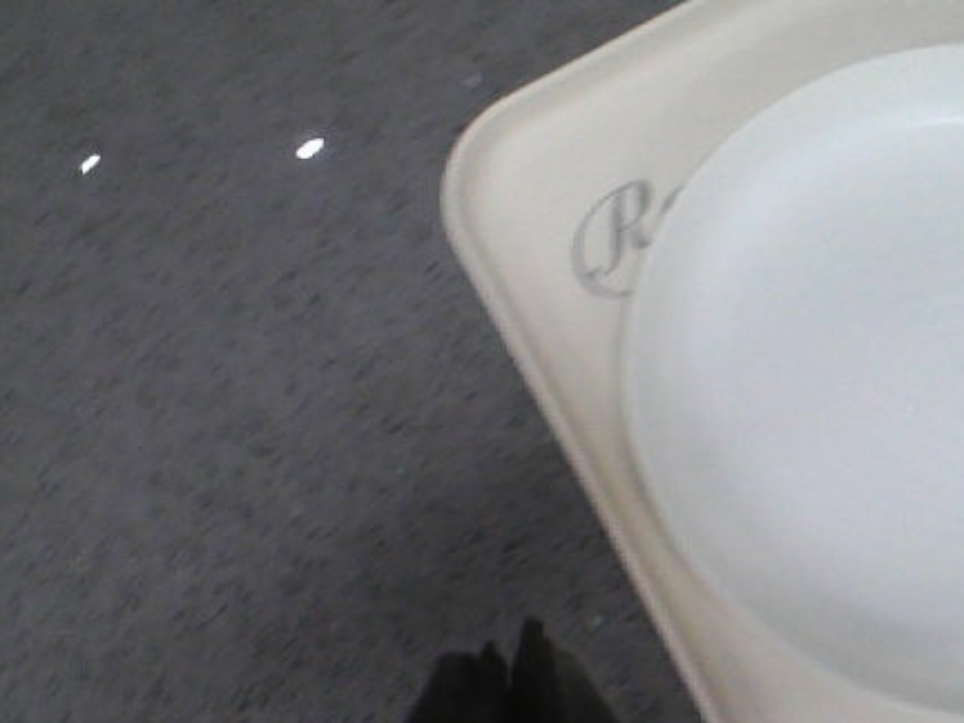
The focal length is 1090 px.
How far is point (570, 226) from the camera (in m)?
0.331
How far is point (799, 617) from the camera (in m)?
0.299
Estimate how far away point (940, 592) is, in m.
0.294
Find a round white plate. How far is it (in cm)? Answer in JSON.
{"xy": [927, 340], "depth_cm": 30.8}
